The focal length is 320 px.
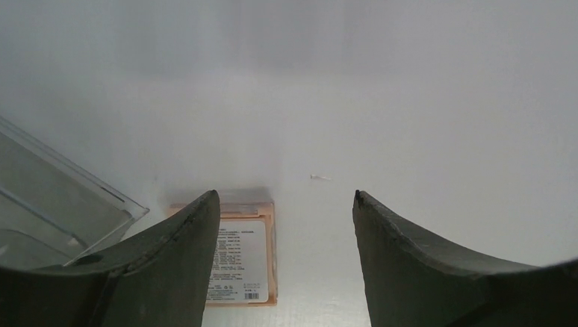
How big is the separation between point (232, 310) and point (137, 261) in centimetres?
17.6

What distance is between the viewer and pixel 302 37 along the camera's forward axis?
0.194 m

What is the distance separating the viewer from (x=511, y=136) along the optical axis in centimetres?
20.3

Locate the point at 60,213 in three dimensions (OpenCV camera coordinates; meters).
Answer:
(-0.140, 0.031, 0.196)

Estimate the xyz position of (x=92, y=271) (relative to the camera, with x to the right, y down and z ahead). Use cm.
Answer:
(-3.7, 2.0, 6.0)

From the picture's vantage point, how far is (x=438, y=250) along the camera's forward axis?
7.9cm

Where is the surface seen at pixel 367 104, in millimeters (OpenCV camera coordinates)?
(49, -37, 200)

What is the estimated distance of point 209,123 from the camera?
20.4 cm

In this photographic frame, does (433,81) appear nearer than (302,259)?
Yes

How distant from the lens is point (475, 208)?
211mm

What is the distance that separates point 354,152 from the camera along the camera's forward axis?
0.676ft

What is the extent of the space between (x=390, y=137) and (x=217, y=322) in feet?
0.578

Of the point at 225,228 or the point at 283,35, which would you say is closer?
the point at 283,35

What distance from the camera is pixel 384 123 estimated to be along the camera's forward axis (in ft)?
0.664

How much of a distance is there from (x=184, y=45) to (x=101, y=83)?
59 mm

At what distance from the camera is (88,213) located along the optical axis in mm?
206

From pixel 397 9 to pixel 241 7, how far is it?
94 mm

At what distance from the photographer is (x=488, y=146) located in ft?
0.669

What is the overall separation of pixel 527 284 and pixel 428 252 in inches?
1.36

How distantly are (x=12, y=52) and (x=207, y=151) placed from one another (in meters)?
0.136
